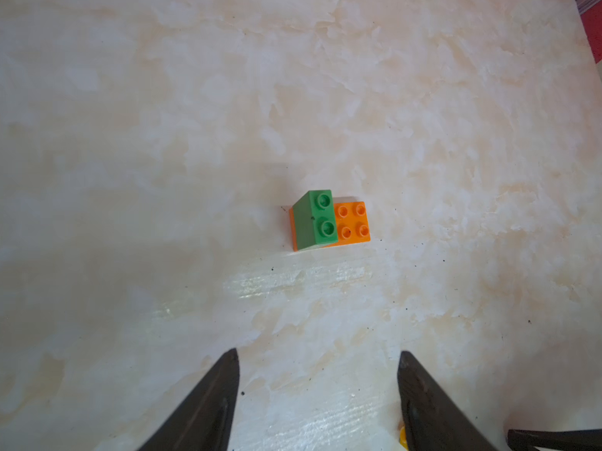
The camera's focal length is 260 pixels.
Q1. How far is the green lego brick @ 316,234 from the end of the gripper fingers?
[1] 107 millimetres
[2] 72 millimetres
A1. 2

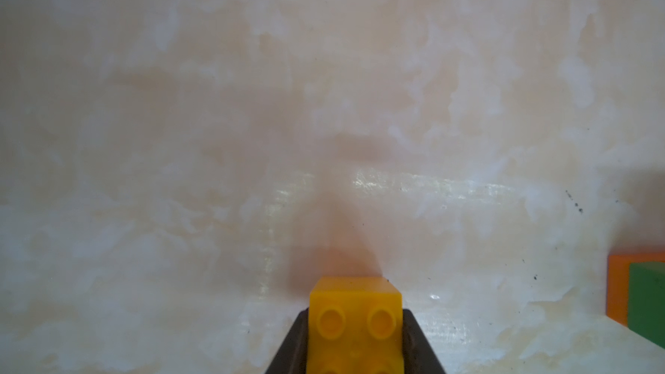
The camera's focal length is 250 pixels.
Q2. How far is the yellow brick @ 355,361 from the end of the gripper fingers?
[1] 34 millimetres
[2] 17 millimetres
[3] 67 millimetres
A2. 2

